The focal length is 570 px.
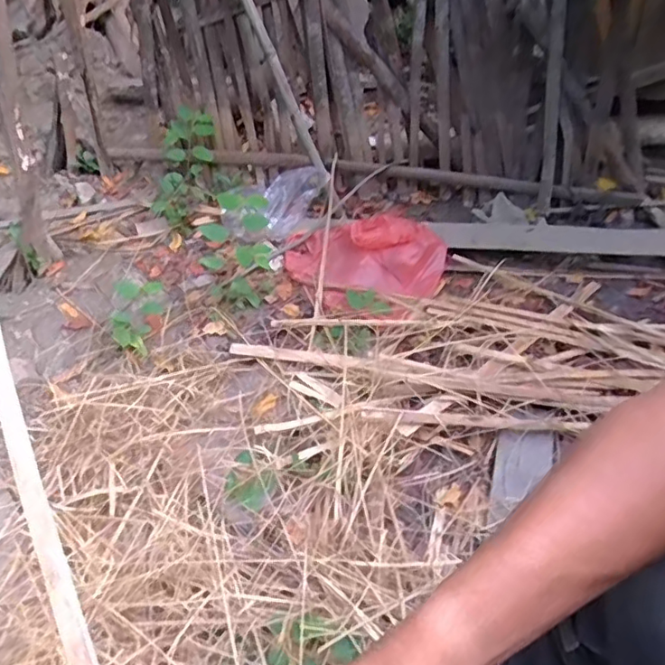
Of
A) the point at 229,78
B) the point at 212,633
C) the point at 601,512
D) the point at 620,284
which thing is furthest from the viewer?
the point at 229,78

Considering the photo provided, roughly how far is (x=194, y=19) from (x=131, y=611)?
1.315 meters

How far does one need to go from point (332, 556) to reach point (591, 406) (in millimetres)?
544

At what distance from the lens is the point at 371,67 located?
4.646 feet

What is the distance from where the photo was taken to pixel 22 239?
1.287 metres

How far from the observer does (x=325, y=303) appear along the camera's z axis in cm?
132.4

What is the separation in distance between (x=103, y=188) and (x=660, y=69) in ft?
4.822

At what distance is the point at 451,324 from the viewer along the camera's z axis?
123.0 cm

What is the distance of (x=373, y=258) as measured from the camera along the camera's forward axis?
1.362m

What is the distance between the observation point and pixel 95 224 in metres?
1.504

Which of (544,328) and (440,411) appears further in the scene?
(544,328)

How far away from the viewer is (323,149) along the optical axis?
1576 mm

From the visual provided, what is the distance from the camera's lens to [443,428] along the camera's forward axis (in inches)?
39.95

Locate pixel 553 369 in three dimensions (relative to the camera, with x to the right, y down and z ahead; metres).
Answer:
(0.429, 0.073, 1.115)

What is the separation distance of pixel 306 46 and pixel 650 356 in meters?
1.051

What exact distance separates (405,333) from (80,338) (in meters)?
0.690

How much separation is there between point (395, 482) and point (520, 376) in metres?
0.336

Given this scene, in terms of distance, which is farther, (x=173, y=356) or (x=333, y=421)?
(x=173, y=356)

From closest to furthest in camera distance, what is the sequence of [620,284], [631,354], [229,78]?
1. [631,354]
2. [620,284]
3. [229,78]

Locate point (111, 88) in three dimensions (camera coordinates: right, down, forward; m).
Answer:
(-0.720, -0.797, 1.874)

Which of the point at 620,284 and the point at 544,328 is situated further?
the point at 620,284

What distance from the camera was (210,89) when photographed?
60.33 inches

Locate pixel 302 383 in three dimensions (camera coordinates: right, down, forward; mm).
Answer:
(-59, 99, 1120)
